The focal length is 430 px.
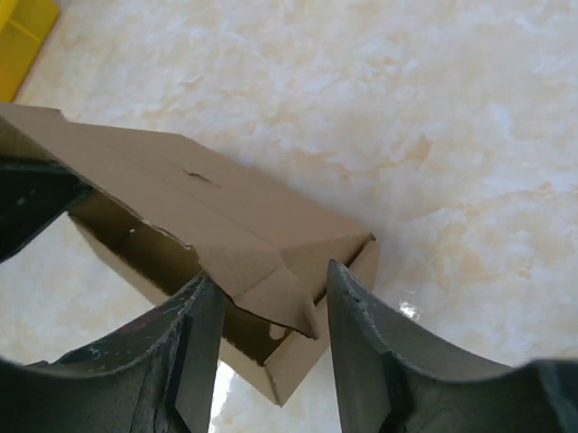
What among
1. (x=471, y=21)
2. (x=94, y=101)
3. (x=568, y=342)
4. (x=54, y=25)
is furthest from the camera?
(x=54, y=25)

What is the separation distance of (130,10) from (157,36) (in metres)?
0.062

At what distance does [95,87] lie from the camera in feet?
1.455

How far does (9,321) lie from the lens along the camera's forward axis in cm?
40.4

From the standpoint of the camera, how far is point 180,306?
0.101 meters

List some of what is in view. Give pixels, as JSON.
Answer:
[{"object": "box", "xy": [188, 182]}]

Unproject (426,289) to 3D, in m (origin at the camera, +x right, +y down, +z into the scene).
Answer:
(0.084, 0.045, 0.266)

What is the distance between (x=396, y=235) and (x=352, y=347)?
19.1 cm

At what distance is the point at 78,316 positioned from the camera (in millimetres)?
371

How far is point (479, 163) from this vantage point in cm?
27.2

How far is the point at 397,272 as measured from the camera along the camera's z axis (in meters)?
0.275

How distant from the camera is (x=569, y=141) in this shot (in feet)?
0.835

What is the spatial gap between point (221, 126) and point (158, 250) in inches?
4.58

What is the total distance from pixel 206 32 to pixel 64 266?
253 millimetres

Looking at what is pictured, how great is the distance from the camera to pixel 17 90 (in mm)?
494

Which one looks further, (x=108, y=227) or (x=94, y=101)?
(x=94, y=101)

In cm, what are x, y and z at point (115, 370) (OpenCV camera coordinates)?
(-2.5, 2.2, 6.1)

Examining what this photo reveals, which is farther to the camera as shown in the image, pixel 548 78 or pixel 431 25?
pixel 431 25
